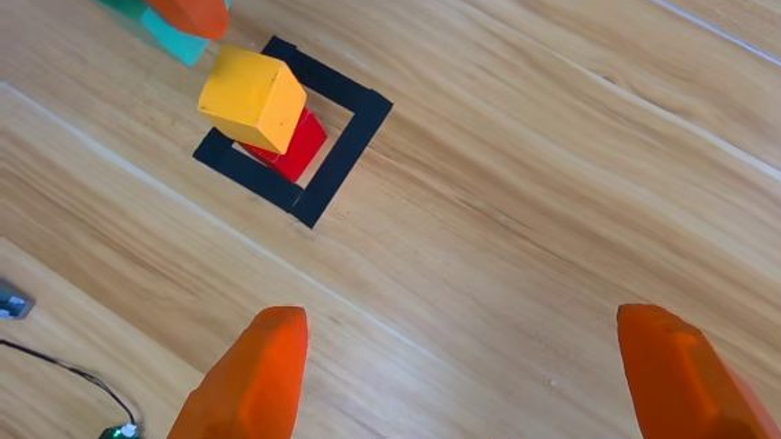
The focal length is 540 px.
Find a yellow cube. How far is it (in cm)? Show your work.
Position in the image: (253, 100)
Edge pixels: (236, 140), (269, 58)
Size in pixels = √((269 - 236)² + (140 - 58)²) = 88 px
Physical size ≈ 5.1 cm
Depth = focal length × physical size / size in pixels = 540 × 5.1 / 88 = 31.3 cm
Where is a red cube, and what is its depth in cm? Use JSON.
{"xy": [308, 138], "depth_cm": 34.7}
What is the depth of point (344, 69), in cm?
37.3
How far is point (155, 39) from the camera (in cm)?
24.0
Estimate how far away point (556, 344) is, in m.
0.344
